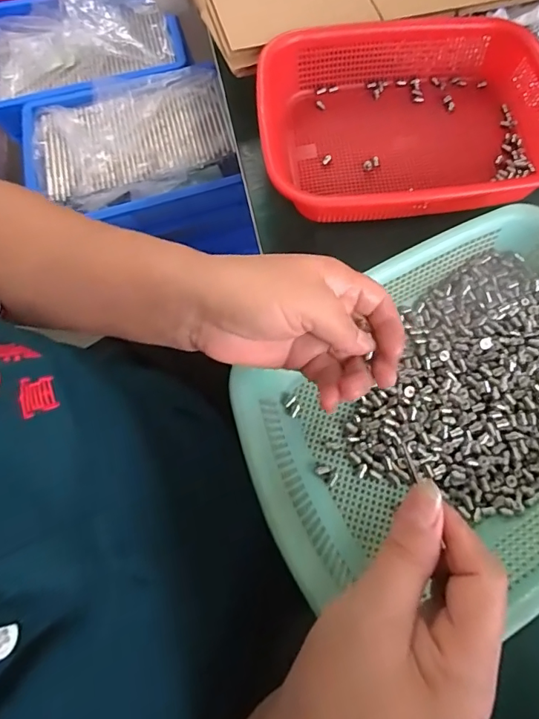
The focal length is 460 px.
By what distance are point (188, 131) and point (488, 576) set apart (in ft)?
2.810

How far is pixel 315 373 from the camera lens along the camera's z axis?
30.3 centimetres

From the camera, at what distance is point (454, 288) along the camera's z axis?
38.5 cm

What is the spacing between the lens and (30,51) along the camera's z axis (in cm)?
89.3

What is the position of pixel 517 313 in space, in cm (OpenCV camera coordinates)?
(21.1, -3.9, 36.7)

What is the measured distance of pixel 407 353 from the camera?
389mm

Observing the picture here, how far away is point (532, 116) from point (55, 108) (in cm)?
87.0

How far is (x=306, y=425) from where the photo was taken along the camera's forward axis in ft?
1.279

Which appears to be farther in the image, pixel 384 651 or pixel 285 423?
pixel 285 423

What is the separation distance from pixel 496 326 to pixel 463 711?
0.255 metres

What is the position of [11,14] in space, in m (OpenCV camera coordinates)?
(-0.563, -0.756, 0.950)

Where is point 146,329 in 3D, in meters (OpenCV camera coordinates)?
(-0.069, -0.023, 0.292)

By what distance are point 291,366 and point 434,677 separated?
160 millimetres

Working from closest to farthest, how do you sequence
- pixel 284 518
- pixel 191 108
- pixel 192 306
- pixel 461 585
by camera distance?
pixel 461 585
pixel 192 306
pixel 284 518
pixel 191 108

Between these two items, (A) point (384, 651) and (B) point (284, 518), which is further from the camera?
(B) point (284, 518)

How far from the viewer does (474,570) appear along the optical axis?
0.218m

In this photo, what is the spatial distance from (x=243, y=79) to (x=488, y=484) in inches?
16.86

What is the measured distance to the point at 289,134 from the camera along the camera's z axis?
0.440 metres

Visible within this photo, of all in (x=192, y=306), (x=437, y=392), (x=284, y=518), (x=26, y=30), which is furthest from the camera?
(x=26, y=30)

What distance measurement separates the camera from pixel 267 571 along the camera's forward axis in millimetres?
386

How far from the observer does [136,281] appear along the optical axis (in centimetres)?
27.7

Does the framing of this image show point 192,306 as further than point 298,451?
No

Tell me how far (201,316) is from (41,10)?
1.079m
